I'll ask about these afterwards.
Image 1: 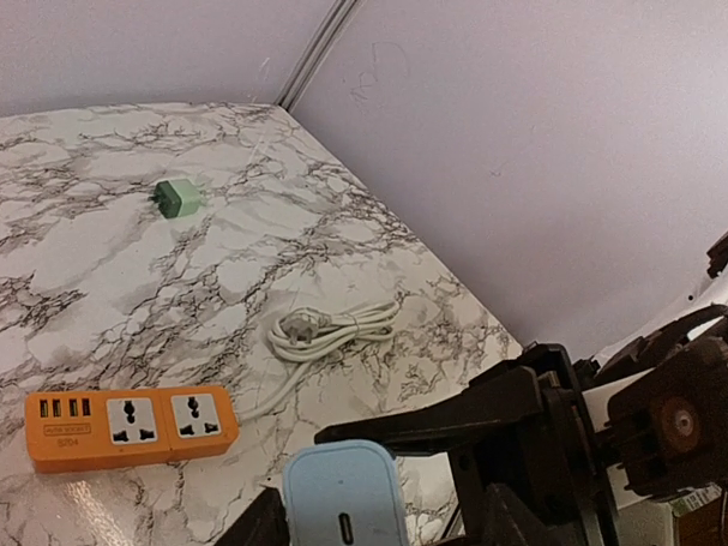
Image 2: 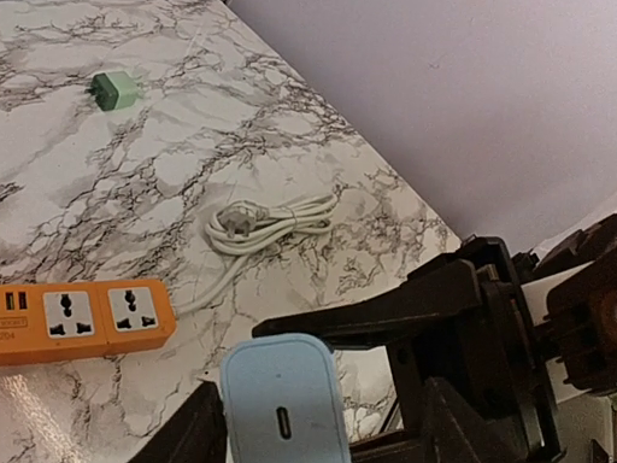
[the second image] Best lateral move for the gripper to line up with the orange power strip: left.
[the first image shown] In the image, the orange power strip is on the left.
